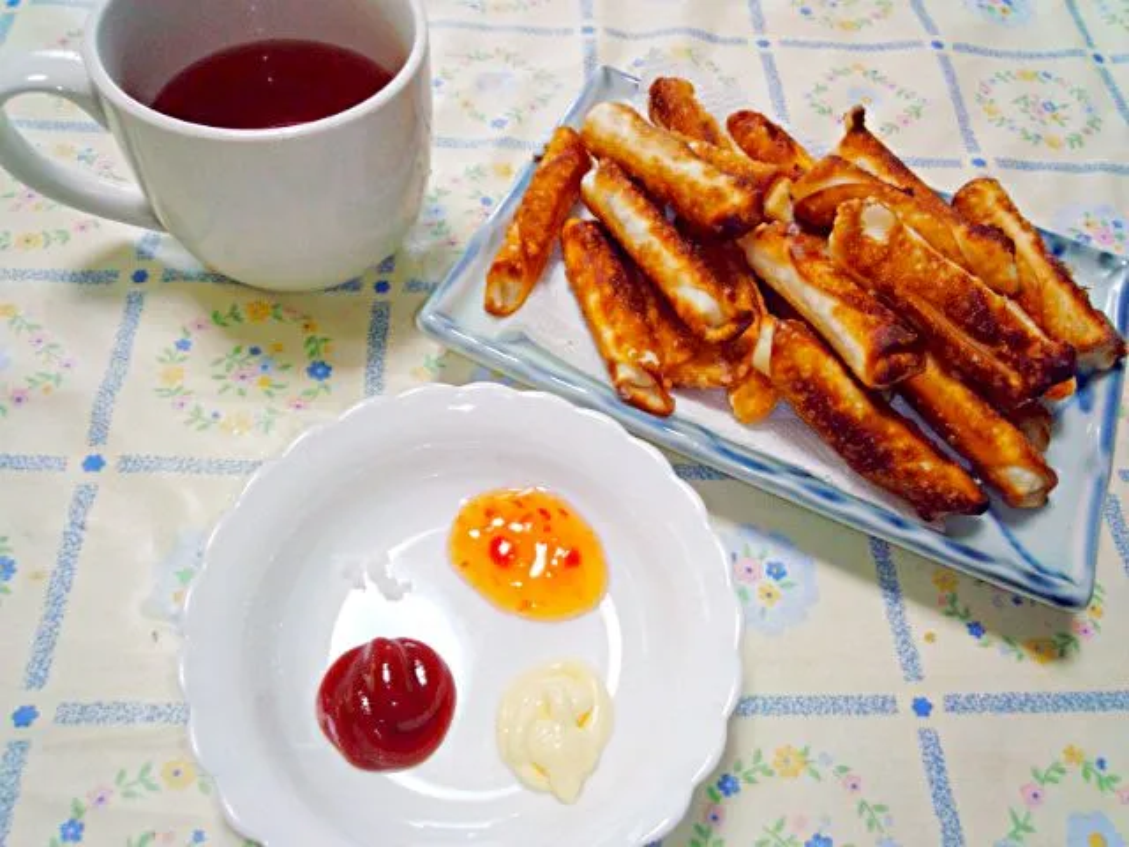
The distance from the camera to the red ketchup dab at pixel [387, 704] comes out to 14 inches.
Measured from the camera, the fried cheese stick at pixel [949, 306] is 16 inches away.
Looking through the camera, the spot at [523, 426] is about 16 inches away.
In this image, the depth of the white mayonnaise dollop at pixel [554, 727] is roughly 14 inches.
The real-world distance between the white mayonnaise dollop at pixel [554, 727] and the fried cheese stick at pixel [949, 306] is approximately 7 inches.
